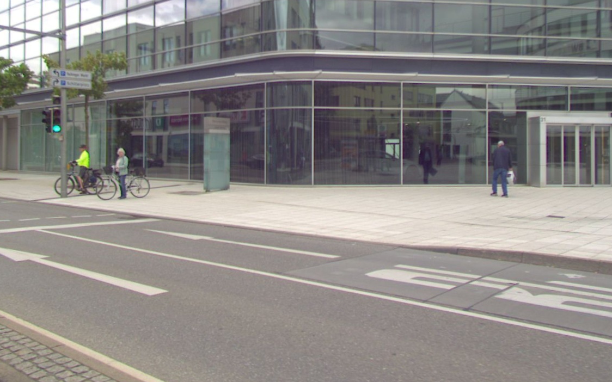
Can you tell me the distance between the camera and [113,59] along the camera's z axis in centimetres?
2162

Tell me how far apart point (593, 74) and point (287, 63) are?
12925 millimetres

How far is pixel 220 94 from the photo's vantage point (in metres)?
28.5

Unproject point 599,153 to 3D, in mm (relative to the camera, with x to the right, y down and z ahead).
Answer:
(12431, -1588, 23535)

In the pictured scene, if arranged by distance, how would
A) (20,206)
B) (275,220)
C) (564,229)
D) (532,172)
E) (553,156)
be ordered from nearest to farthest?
(564,229) → (275,220) → (20,206) → (532,172) → (553,156)

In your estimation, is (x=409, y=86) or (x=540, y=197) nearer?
(x=540, y=197)

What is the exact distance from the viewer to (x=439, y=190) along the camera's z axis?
68.5ft

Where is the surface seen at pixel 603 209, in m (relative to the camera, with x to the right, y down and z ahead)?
(8.46, 0.49, 15.98)

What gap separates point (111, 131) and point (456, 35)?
2741 centimetres

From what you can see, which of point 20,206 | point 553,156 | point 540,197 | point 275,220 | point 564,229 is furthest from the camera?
point 553,156

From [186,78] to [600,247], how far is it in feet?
64.1

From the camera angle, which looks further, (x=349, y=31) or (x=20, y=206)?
(x=349, y=31)

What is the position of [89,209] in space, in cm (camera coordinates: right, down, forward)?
(-639, 52, 1590)

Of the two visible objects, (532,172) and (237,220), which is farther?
(532,172)

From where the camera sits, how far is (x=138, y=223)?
41.0 ft

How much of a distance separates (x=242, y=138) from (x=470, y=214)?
20.2m

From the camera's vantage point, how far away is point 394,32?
21023mm

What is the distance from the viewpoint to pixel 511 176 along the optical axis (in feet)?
61.1

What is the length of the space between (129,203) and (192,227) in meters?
5.97

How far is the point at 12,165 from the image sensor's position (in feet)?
134

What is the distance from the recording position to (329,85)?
22523mm

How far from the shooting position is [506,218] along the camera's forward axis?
14.1 m

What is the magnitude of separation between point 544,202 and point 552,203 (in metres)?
0.23
